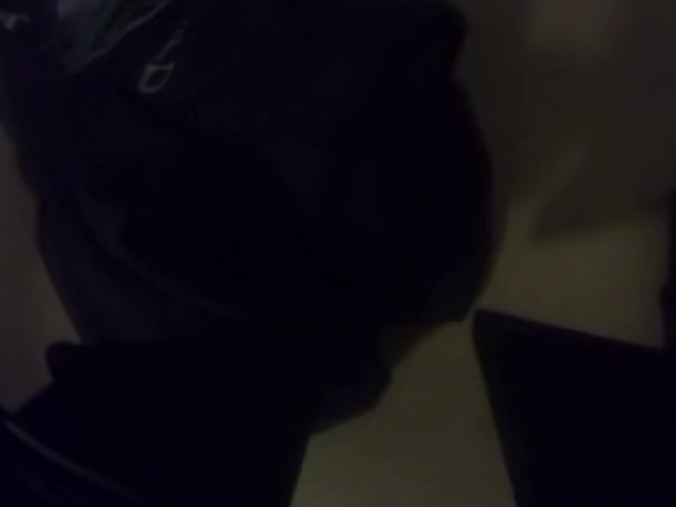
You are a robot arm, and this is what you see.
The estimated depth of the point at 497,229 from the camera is 5.6 inches.
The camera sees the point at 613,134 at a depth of 5.2 inches.
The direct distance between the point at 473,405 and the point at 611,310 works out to 2.7 inches.
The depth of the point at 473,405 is 5.4 inches.
